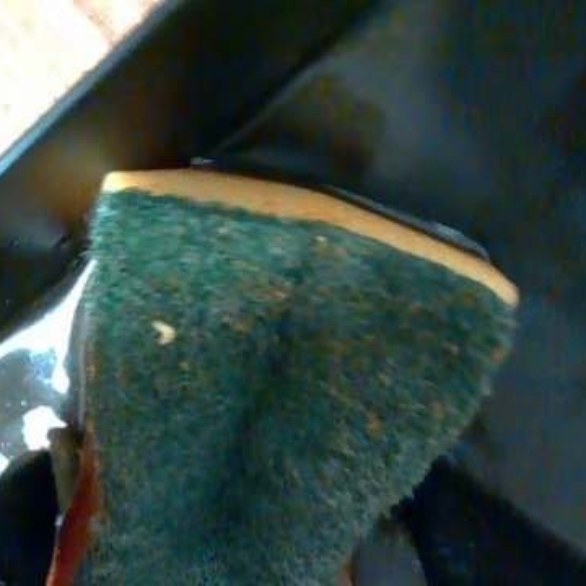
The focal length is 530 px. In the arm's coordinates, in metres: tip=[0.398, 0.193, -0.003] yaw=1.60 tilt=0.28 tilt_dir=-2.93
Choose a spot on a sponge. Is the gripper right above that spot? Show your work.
Sponge: at (297, 339)
Going straight down, the gripper lands at: (229, 481)
Gap right in the image: about 0.010 m
Gap up in the image: about 0.033 m
Image right, in the arm's axes = (cos(yaw), sin(yaw)) = (cos(1.60), sin(1.60)) = (-0.029, 1.000)
Image up, in the arm's axes = (-sin(yaw), cos(yaw)) = (-1.000, -0.029)
Move = gap right * image right + gap up * image up = 0.010 * (-0.029, 1.000) + 0.033 * (-1.000, -0.029) = (-0.033, 0.009) m
New position = tip + move = (0.398, 0.193) + (-0.033, 0.009) = (0.365, 0.202) m
Length of the move = sqrt((-0.033)^2 + 0.009^2) = 0.034 m
Lined up (within 0.02 m)? 0.034 >= 0.02, so no
